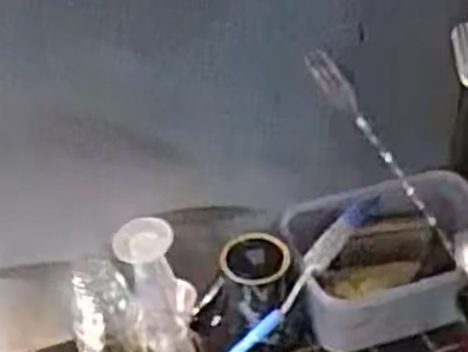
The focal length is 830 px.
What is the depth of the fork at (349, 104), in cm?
66.8
